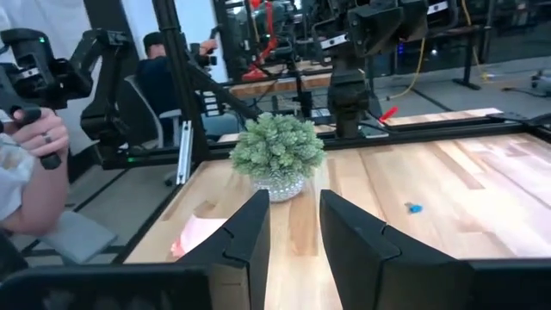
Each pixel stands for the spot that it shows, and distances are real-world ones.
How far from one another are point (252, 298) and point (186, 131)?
2.055 feet

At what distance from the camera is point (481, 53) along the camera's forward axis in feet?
13.750

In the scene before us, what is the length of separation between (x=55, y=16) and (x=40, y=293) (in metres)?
2.832

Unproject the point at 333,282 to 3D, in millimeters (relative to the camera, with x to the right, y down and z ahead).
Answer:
(67, 146, 316)

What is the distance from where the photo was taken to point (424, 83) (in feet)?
14.188

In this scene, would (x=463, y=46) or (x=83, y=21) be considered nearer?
(x=83, y=21)

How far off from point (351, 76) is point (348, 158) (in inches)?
6.78

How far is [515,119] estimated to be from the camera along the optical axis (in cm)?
60.7

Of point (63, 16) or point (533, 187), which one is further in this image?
point (63, 16)

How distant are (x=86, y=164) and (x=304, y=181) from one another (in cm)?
321.8

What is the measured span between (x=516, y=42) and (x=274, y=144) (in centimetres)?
526.3

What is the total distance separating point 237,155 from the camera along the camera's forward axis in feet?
1.447

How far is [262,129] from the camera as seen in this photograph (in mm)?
443

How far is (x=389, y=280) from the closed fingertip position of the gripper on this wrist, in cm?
5.3

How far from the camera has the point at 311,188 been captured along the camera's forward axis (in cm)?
50.7

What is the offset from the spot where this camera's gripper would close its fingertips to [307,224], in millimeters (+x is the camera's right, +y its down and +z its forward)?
(39, 87, 307)

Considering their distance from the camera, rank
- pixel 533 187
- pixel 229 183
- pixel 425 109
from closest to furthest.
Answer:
pixel 533 187 → pixel 229 183 → pixel 425 109

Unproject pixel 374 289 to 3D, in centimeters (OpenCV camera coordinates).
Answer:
(2.3, 3.2, 6.5)

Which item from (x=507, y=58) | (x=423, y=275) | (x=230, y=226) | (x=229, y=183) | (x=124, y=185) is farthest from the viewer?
(x=507, y=58)

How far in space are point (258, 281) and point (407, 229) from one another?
14.28 inches

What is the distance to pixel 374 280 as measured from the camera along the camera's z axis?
0.213ft

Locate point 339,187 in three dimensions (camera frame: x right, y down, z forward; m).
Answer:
(0.115, 0.061, 0.497)

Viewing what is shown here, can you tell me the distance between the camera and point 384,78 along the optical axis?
4679 millimetres

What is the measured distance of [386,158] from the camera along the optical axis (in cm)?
57.1

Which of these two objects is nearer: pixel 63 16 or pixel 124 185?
pixel 63 16

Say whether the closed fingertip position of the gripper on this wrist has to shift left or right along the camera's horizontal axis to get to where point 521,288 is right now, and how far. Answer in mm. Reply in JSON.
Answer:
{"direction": "right", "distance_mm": 21}

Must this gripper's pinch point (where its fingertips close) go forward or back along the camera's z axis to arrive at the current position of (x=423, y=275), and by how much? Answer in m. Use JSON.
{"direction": "back", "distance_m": 0.061}
